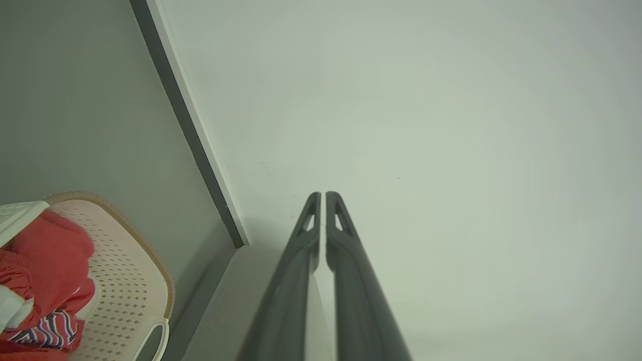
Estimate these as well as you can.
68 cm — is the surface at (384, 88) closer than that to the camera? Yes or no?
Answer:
yes
